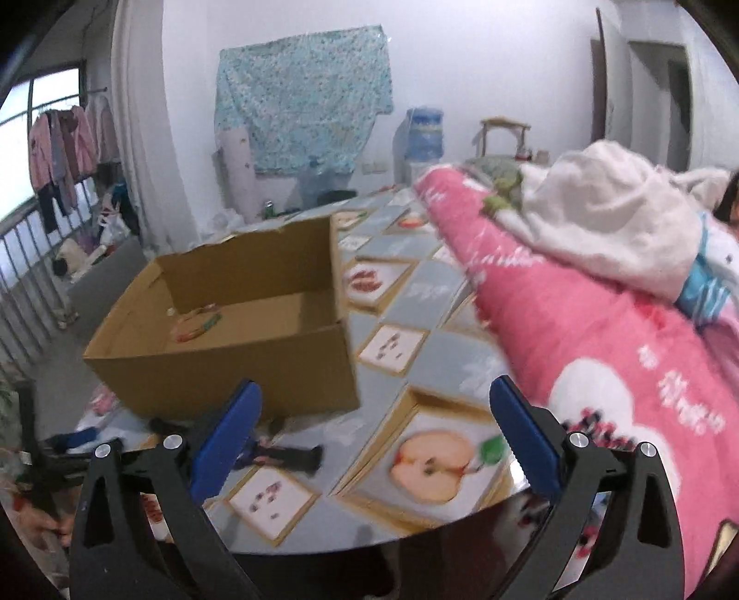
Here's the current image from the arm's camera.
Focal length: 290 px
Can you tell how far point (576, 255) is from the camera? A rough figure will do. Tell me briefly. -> I'd estimate 336 mm.
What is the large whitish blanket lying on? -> The whitish blanket is lying on the pink flowered bedding.
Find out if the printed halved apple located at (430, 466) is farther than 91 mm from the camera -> yes
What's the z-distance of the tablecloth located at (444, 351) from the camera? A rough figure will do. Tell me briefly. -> 272 mm.
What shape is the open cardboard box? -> Rectangular
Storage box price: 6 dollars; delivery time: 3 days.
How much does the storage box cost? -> 6 dollars
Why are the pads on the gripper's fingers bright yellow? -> The pads on the gripper's fingers are blue, not yellow.
